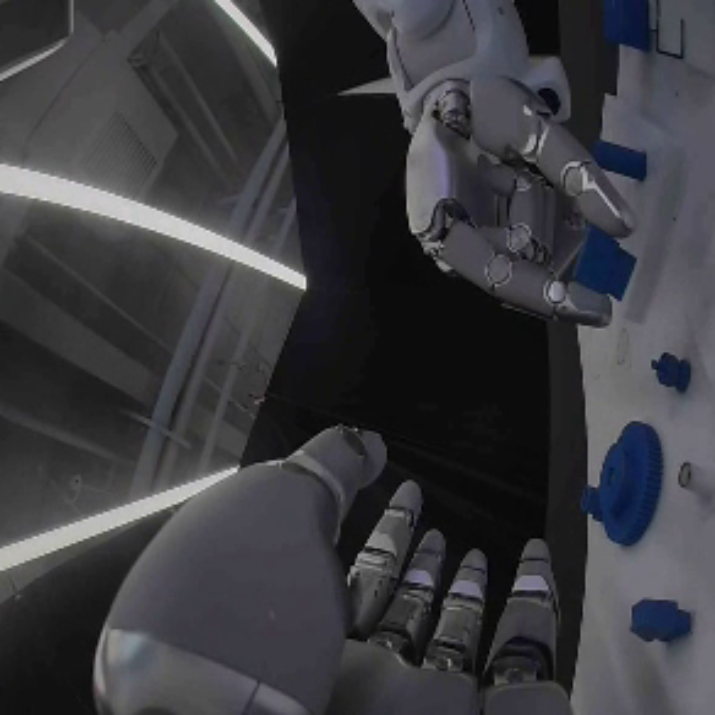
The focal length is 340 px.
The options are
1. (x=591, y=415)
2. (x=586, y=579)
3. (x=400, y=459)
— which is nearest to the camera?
(x=586, y=579)

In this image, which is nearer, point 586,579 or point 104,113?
point 586,579

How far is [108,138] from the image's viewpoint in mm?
1665

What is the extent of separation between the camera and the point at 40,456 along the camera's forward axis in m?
1.41

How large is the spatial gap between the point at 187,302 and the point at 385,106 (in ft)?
5.70

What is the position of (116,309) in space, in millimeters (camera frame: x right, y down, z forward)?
(-1589, -333, 1838)

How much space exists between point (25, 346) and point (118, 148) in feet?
3.98

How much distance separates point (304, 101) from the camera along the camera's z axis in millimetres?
1414

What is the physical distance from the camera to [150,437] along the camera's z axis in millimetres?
1908

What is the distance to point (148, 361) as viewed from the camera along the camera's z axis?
2.02m

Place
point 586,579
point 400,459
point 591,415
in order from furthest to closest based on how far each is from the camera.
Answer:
point 400,459 → point 591,415 → point 586,579

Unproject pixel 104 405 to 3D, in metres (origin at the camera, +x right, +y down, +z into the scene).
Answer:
(-1.693, 0.186, 1.776)

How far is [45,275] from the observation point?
144.0 centimetres

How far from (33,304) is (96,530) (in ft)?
4.04

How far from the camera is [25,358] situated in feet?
4.42

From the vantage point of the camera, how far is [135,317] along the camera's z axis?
1949 millimetres

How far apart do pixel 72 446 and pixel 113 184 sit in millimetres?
1448

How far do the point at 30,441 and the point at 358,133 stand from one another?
2.35 metres

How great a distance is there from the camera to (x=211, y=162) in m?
2.34

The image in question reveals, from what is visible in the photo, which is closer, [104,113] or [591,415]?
[591,415]

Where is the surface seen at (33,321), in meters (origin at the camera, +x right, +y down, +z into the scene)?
(-1.928, -0.295, 1.384)

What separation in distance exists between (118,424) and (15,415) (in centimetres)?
72.2

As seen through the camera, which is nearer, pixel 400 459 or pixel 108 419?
pixel 400 459
